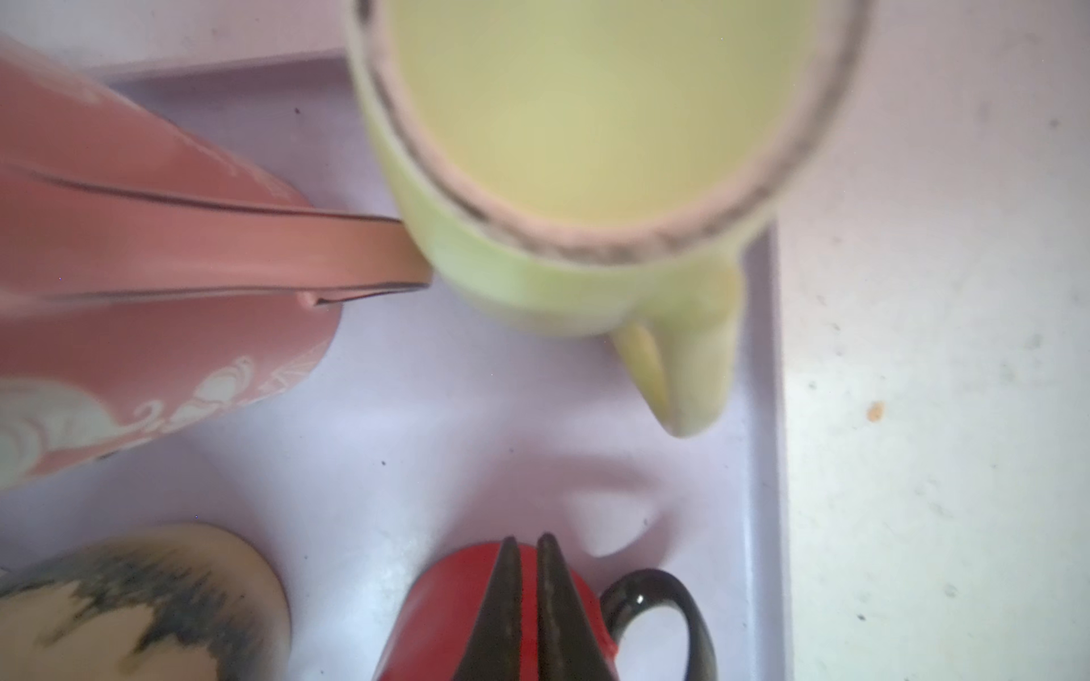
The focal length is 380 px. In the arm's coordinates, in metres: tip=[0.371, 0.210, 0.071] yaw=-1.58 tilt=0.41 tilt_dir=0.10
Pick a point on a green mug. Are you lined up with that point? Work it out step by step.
Green mug: pixel (589, 118)
Going straight down, the gripper lands at: (525, 466)
Error right in the image: about 0.011 m
Error up in the image: about 0.076 m
Image right, in the arm's axes = (cos(yaw), sin(yaw)) = (cos(-1.58), sin(-1.58)) = (-0.009, -1.000)
Image up, in the arm's axes = (-sin(yaw), cos(yaw)) = (1.000, -0.009)
Move = error right * image right + error up * image up = 0.011 * (-0.009, -1.000) + 0.076 * (1.000, -0.009) = (0.076, -0.012) m
Target = tip + move = (0.371, 0.210) + (0.076, -0.012) = (0.447, 0.198) m
Length of the move = sqrt(0.076^2 + (-0.012)^2) = 0.077 m
Lined up (within 0.02 m)? 0.077 >= 0.02, so no
